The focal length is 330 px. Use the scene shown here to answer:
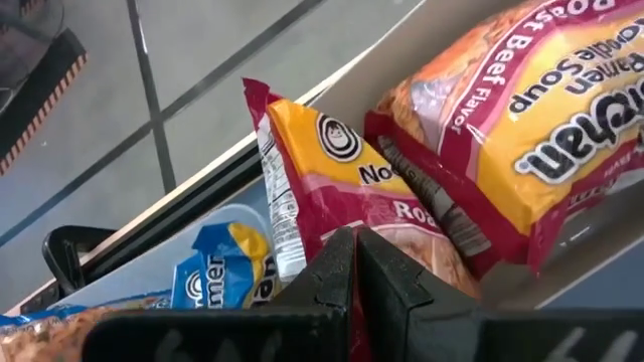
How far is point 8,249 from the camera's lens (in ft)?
5.833

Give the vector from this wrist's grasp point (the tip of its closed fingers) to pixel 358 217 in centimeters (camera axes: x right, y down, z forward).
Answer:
(0.2, -0.8, 0.3)

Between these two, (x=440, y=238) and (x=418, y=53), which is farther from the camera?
(x=418, y=53)

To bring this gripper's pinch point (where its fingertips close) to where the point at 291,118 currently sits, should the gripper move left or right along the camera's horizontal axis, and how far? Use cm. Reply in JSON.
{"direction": "left", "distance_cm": 2.3}

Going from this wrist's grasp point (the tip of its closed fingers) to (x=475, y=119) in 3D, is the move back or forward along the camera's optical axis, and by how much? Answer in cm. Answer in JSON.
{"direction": "forward", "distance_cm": 2.2}

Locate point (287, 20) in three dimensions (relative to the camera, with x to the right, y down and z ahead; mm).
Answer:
(-164, -716, 1416)

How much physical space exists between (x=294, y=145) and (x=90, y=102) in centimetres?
214.8

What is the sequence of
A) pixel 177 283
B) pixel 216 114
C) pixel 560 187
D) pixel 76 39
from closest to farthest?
pixel 560 187
pixel 177 283
pixel 216 114
pixel 76 39

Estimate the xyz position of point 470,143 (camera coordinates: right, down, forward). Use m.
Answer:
(0.058, -0.017, 0.130)

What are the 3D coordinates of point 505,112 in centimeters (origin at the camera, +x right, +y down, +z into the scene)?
(7.0, -2.8, 12.5)

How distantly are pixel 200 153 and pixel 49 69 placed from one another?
1.473 meters

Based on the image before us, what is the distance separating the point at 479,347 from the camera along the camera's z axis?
3.6cm

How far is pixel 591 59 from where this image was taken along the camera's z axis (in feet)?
0.390

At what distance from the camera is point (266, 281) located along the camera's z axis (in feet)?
0.433

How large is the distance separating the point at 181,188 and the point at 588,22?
0.972 feet

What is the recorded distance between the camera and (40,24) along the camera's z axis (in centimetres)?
217.9

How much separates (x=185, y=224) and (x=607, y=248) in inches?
11.33

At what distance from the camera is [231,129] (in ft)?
4.418

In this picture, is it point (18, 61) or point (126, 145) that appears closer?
point (126, 145)

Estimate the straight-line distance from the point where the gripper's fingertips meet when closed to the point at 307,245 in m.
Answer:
0.017

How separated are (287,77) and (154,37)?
89.8 cm

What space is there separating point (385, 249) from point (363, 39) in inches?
50.79

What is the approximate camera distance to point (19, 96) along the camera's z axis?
6.878 feet

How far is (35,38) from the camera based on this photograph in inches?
81.39

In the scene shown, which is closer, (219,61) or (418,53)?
(418,53)

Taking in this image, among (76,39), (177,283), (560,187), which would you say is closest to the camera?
(560,187)

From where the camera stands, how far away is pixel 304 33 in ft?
4.475
